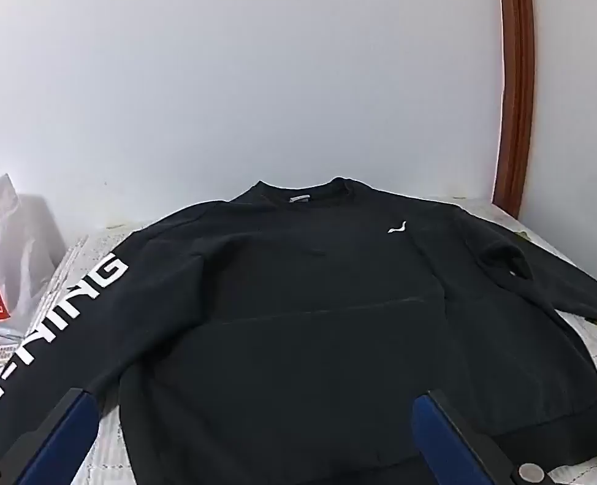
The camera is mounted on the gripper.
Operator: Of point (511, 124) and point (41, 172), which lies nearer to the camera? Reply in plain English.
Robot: Point (511, 124) and point (41, 172) differ in depth, and the closer of them is point (41, 172).
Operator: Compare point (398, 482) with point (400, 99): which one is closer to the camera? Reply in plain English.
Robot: For point (398, 482) versus point (400, 99), closer to the camera is point (398, 482).
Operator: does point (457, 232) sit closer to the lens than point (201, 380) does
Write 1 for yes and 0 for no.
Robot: 0
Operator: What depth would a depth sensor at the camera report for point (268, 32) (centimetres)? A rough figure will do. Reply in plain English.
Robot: From where the picture was taken, point (268, 32) is about 61 cm away.
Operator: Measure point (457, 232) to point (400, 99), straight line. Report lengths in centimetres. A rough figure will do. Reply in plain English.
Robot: Point (457, 232) and point (400, 99) are 30 cm apart.
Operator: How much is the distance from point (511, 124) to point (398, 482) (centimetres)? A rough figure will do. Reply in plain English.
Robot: The Euclidean distance from point (511, 124) to point (398, 482) measures 81 cm.
